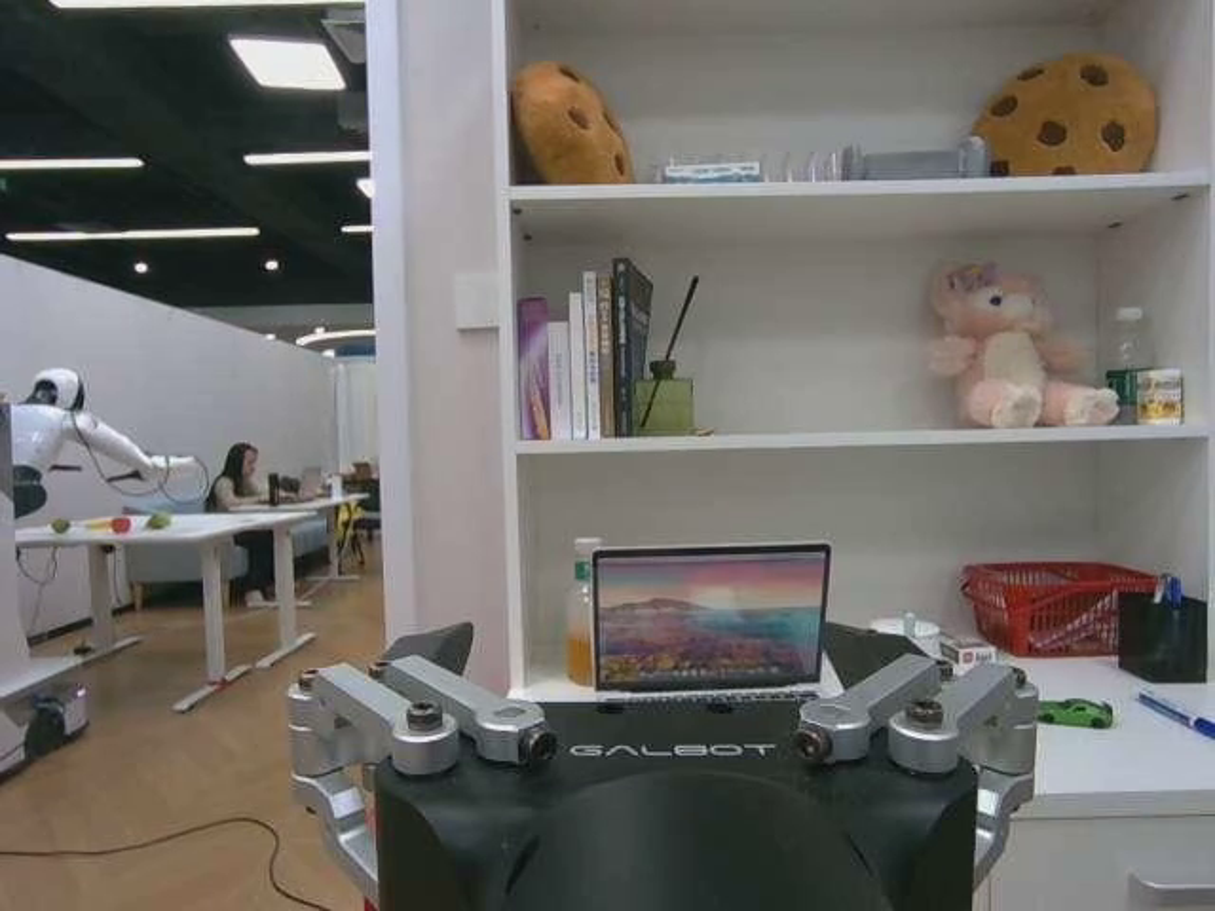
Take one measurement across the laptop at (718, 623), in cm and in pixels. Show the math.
Actual span ≈ 29.0 cm
Edges: (594, 627), (824, 620)
Span in the image = √((824 − 594)² + (627 − 620)²) = 230 px
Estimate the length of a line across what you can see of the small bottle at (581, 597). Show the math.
Actual span ≈ 20.2 cm
Edges: (576, 682), (586, 538)
Span in the image = √((586 − 576)² + (682 − 538)²) = 144 px
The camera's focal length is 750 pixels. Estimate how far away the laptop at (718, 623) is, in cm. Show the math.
Distance = focal length × actual span / span in the image = 750 × 29.0 / 230 = 94.6 cm
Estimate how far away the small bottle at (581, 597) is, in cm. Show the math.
Distance = focal length × actual span / span in the image = 750 × 20.2 / 144 = 105.2 cm
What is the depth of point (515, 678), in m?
1.021
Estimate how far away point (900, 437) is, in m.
1.015
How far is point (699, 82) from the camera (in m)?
1.221
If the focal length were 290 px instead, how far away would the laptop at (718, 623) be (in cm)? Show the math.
Distance = focal length × actual span / span in the image = 290 × 29.0 / 230 = 36.6 cm
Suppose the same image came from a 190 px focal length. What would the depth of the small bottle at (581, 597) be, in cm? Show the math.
Distance = focal length × actual span / span in the image = 190 × 20.2 / 144 = 26.7 cm
